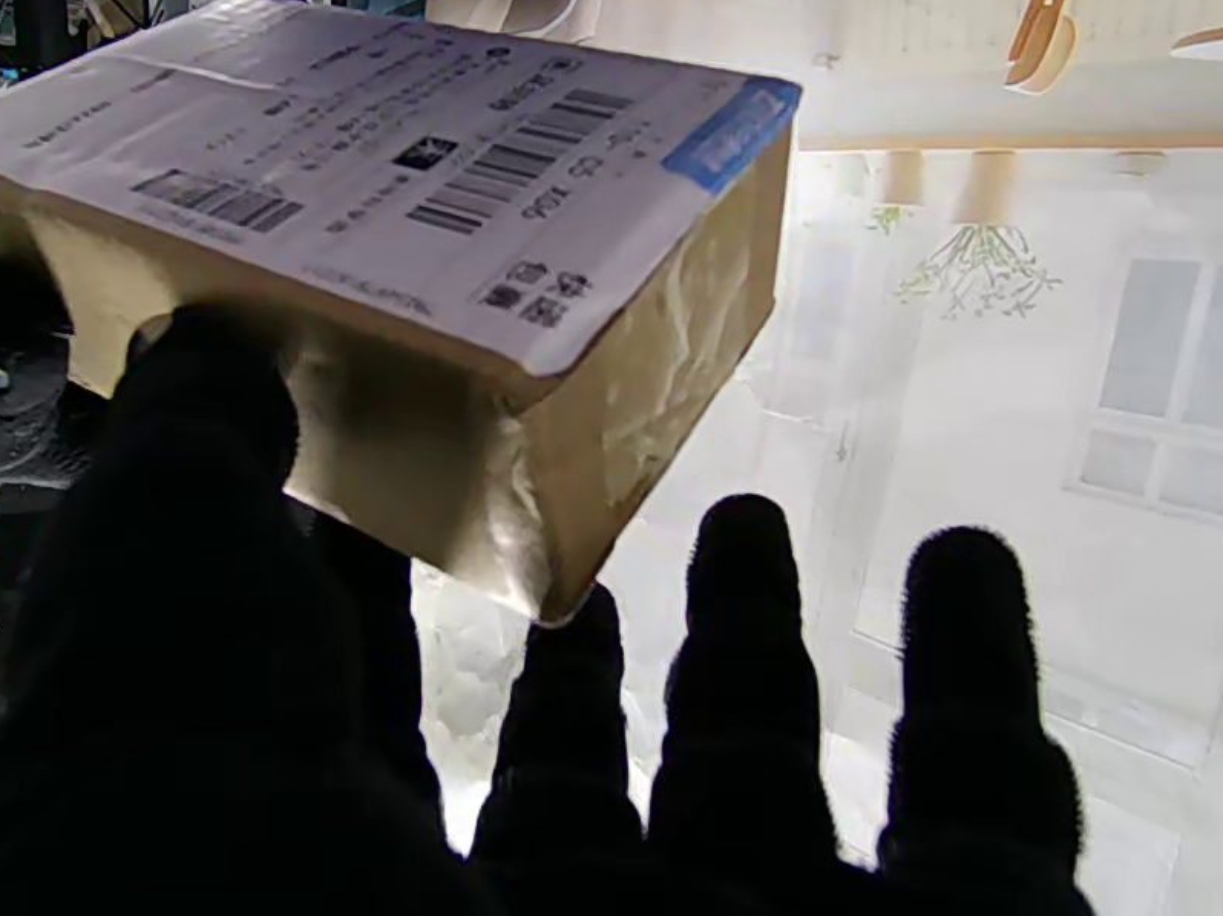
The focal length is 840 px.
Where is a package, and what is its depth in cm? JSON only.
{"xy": [475, 209], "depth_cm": 11.1}
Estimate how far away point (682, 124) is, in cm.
12.5
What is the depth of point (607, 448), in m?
0.109
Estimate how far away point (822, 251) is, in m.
0.663
